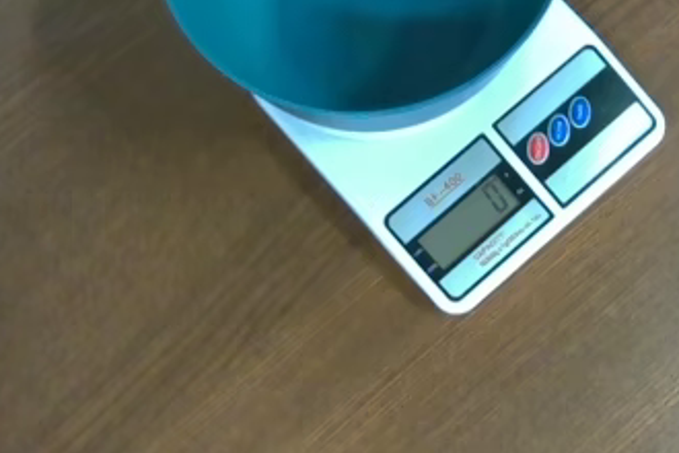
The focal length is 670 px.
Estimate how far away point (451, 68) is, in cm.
32.1
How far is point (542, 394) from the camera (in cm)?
34.3
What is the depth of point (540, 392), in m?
0.343
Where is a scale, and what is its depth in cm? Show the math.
Pixel: (468, 186)
Opposite edges: (356, 212), (580, 18)
Size in pixels = sqrt((580 - 356)**2 + (212 - 18)**2) = 296 px
True size ~ 15.3 cm
Depth = focal length * true size / size in pixels = 670 * 15.3 / 296 = 34.6 cm
